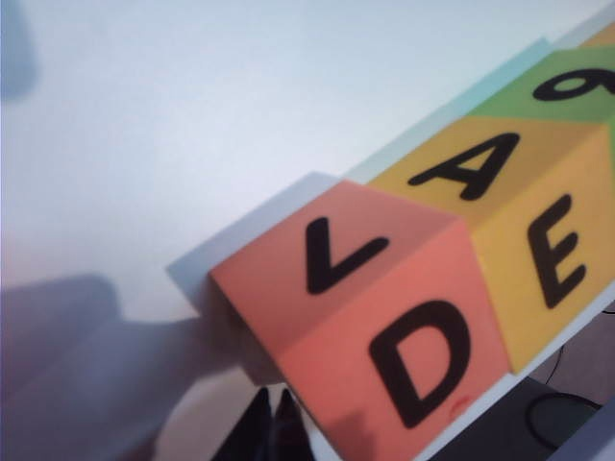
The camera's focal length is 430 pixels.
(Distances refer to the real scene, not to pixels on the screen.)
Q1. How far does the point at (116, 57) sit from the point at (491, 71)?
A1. 12.1 centimeters

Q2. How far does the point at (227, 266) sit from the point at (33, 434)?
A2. 6.7 centimeters

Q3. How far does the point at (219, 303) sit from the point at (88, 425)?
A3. 4.8 centimeters

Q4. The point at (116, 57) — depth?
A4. 10.1 centimeters

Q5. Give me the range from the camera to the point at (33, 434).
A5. 11.5 centimeters

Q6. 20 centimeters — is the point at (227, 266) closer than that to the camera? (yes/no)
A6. yes

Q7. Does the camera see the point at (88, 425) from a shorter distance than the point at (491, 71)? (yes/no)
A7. yes

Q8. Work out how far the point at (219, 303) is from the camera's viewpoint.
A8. 13.0 centimeters

